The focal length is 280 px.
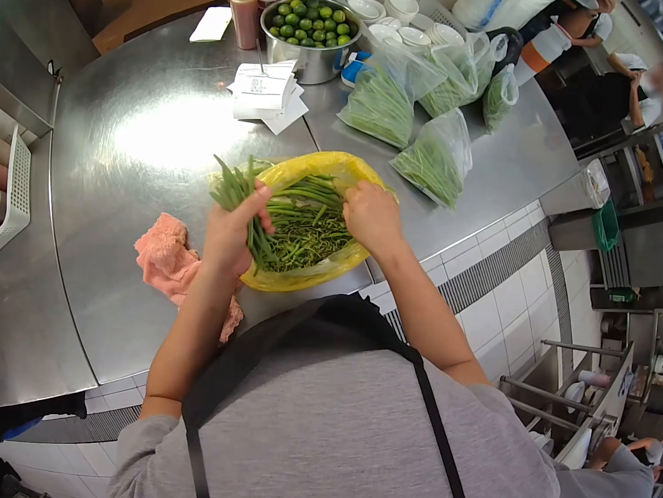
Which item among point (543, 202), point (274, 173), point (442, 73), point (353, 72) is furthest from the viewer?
point (543, 202)

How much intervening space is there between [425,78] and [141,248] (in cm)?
56.7

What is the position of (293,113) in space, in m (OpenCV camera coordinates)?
(-0.064, -0.234, 0.433)

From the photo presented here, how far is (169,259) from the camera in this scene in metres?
0.355

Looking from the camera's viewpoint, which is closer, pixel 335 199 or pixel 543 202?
pixel 335 199

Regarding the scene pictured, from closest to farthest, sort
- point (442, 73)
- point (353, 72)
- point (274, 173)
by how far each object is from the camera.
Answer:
point (274, 173), point (442, 73), point (353, 72)

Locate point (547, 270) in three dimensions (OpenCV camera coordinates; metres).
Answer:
(1.727, 0.178, 1.699)

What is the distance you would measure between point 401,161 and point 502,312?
62.16 inches

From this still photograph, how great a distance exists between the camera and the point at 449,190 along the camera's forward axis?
1.438ft

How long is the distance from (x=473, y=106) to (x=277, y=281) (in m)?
0.578

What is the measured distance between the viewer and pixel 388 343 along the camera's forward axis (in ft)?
0.851

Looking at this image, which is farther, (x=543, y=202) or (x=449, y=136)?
(x=543, y=202)

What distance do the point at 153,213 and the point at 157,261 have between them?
10.0cm

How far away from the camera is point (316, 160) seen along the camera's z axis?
1.224ft

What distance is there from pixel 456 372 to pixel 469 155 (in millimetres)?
387

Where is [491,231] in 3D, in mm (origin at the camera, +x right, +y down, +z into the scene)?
(1042, -111, 1580)

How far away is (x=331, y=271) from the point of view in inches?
15.32

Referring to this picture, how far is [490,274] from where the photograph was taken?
5.176 ft

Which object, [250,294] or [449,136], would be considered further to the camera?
[449,136]

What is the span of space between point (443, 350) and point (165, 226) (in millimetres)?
434

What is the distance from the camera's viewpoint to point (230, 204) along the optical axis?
27.7 centimetres

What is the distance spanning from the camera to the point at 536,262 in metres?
1.679

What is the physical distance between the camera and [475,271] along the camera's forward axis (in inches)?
60.96
